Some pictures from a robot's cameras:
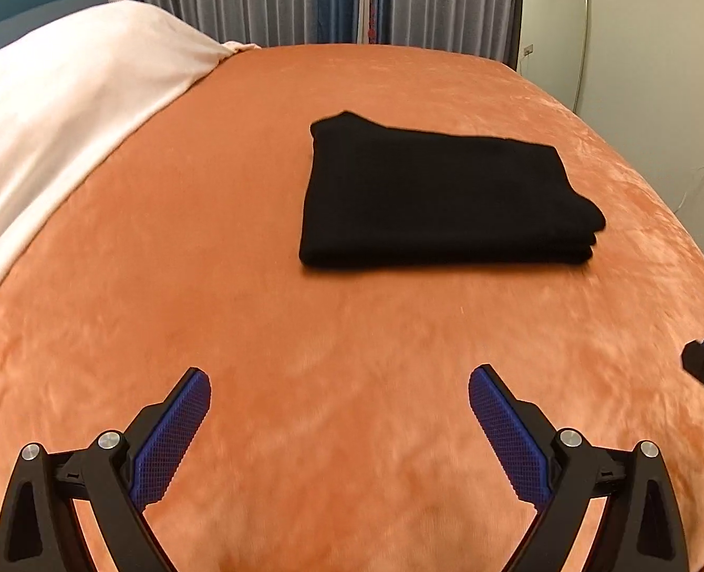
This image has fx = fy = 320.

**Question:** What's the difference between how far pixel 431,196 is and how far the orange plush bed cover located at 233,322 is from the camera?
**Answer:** ~48 mm.

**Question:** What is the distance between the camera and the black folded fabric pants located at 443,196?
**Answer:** ~296 mm.

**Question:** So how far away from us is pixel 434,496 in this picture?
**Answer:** ~165 mm.

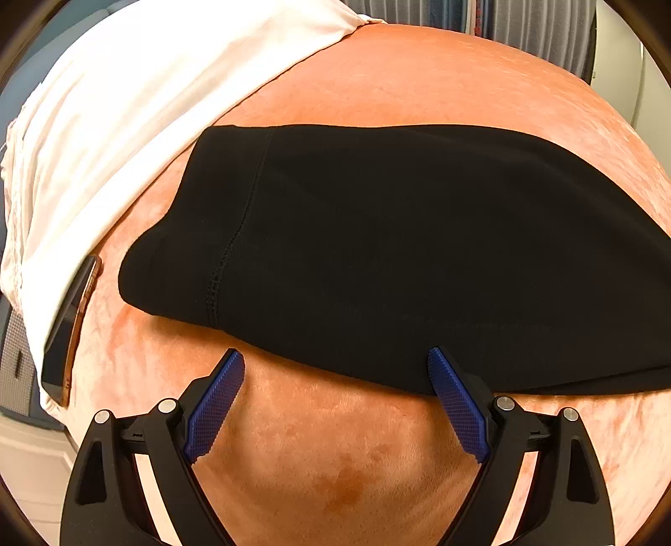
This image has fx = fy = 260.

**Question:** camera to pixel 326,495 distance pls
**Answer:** ~99 mm.

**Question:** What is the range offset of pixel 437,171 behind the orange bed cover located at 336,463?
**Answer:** ~41 mm.

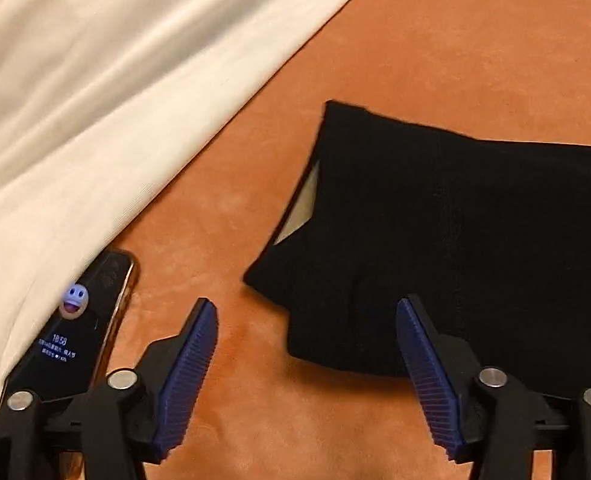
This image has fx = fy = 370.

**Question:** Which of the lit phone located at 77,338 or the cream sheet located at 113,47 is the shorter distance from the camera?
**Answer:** The lit phone.

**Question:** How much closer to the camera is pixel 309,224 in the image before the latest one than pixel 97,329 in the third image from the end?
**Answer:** 87 mm.

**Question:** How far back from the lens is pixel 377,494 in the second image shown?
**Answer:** ~97 mm.

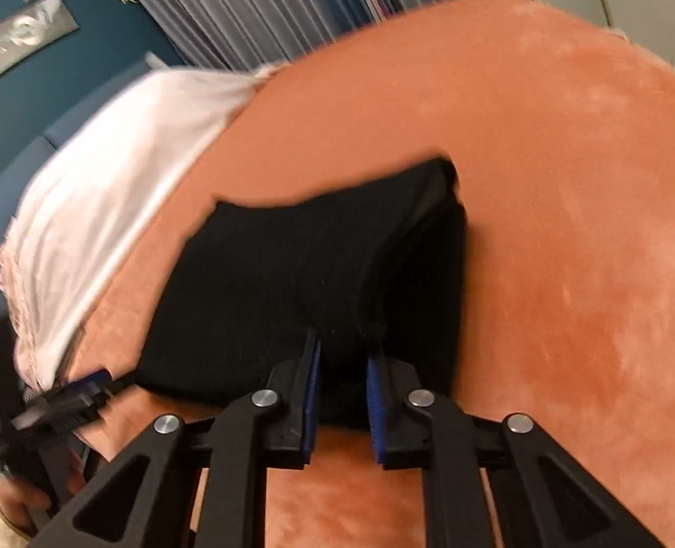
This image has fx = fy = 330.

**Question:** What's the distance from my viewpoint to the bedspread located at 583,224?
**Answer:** ~189 mm.

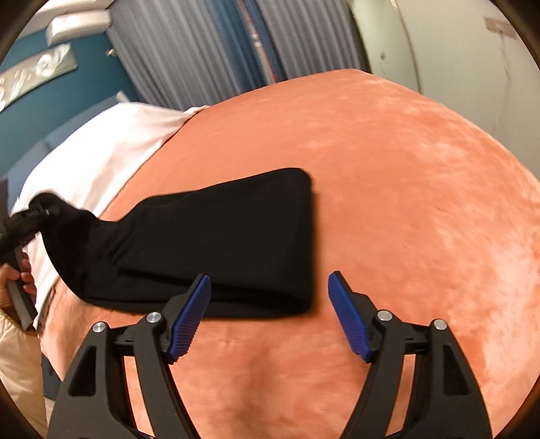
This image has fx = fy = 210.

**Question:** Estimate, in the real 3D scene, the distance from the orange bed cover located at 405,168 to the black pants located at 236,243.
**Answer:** ~255 mm.

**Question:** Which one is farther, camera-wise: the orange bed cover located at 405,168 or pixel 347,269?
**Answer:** The orange bed cover located at 405,168.

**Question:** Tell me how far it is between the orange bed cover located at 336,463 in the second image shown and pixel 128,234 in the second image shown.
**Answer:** ~287 mm.

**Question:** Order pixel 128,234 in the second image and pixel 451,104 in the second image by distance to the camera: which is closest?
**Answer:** Pixel 128,234 in the second image.

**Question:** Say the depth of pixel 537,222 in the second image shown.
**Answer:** ~134 mm.

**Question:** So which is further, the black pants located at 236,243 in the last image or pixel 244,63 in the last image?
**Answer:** Pixel 244,63 in the last image.

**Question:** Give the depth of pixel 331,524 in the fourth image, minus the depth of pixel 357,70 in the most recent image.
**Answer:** -804 mm.

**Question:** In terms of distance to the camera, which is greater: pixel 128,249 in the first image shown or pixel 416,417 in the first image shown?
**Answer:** Pixel 128,249 in the first image shown.

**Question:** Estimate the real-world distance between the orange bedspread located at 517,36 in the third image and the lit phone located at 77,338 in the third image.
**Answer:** ~617 mm.

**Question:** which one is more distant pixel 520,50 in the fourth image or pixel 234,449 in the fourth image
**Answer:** Pixel 520,50 in the fourth image.

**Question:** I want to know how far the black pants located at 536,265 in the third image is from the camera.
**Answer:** ~201 mm.

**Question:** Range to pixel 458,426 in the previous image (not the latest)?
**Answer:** ~71 mm.

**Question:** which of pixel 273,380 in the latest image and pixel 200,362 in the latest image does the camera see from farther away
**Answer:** Pixel 200,362 in the latest image.

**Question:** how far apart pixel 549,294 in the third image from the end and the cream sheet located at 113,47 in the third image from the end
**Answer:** ~470 mm.

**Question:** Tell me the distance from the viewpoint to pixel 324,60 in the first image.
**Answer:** ~897 mm.

